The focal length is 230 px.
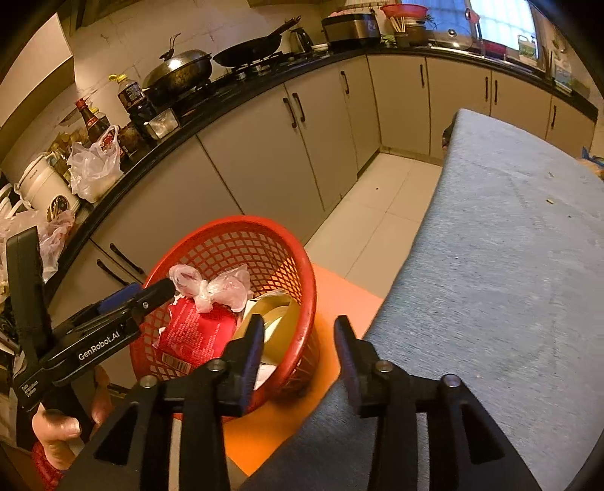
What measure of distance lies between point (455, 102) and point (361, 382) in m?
1.447

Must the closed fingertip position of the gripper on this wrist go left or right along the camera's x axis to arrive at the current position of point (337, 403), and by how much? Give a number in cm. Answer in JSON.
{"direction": "right", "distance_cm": 2.3}

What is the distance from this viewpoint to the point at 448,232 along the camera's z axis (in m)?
0.164

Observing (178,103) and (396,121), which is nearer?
(178,103)

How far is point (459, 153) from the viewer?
0.218m

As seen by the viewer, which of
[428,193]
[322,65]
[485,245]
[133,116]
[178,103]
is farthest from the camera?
[428,193]

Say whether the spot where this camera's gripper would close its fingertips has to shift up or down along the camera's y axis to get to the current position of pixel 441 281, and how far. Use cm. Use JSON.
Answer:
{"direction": "up", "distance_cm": 2.2}

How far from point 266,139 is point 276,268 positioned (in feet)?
2.029

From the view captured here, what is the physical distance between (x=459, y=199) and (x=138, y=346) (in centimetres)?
35.8

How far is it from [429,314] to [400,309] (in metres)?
0.021

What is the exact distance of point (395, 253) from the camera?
1.003 meters

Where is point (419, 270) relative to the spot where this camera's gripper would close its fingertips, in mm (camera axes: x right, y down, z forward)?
(89, -29, 25)

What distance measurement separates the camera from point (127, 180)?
42.2 centimetres

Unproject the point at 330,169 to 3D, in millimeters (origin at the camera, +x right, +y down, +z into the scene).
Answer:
(165, -457, 1080)

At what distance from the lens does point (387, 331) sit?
0.137 meters

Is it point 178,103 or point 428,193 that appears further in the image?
point 428,193

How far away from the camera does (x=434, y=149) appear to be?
116.6cm

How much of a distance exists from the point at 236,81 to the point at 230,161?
38.9 cm

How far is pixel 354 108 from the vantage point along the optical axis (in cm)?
102.1

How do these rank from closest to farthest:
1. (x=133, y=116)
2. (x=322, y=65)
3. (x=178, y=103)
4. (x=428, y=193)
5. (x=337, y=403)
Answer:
(x=337, y=403) → (x=133, y=116) → (x=178, y=103) → (x=322, y=65) → (x=428, y=193)

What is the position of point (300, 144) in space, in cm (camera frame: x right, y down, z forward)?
(1.0, -46.9, 84.7)

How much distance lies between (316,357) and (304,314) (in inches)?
5.99

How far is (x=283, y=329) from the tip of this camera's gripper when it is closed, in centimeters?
7.1

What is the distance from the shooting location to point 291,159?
0.846 metres

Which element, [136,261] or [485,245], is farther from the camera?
[136,261]

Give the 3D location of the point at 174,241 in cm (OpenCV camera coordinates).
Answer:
(-35.8, -5.5, 60.6)

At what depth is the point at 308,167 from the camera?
94.7cm
